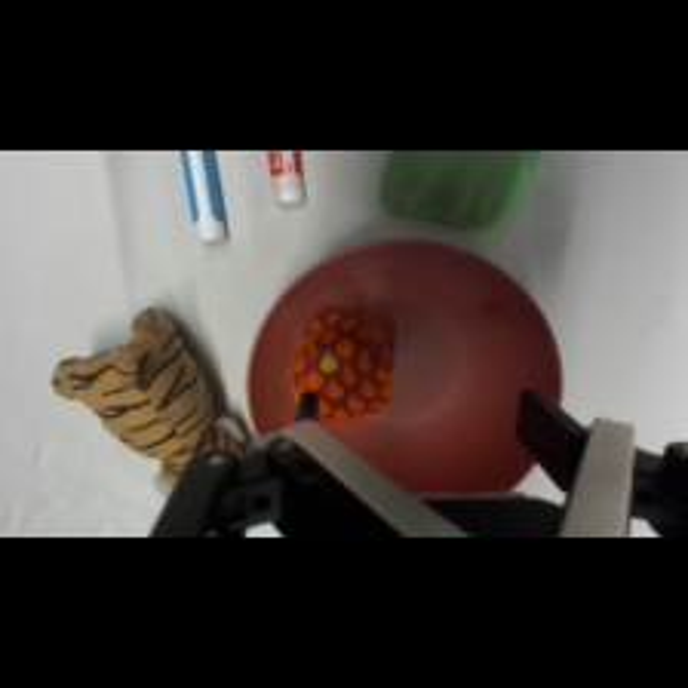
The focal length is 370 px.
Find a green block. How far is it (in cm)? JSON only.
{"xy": [468, 188], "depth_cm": 19.8}
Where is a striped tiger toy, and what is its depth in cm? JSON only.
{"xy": [152, 394], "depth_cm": 21.2}
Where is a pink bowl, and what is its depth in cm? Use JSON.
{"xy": [468, 339], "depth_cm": 24.4}
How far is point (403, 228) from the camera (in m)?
0.24
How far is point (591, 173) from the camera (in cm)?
21.9
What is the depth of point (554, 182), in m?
0.22
